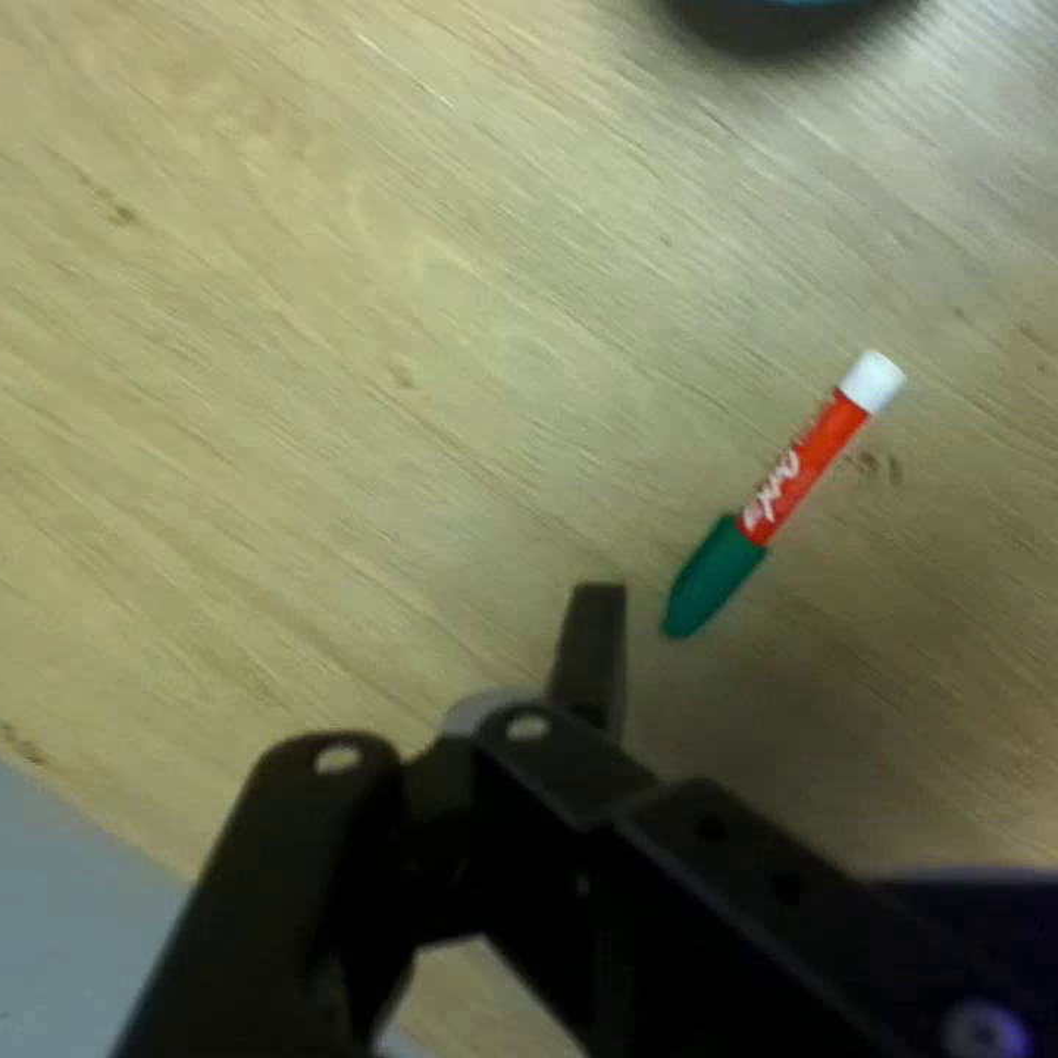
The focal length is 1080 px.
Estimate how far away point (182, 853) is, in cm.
48.3
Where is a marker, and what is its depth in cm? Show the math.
Location: (731, 553)
Edge pixels: (664, 633), (887, 358)
Apparent span = sqrt((887 - 664)^2 + (633 - 358)^2) = 354 px
Actual span ≈ 13.1 cm
Depth = focal length * actual span / apparent span = 1080 * 13.1 / 354 = 40.0 cm
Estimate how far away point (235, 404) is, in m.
0.413
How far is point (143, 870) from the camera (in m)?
0.495
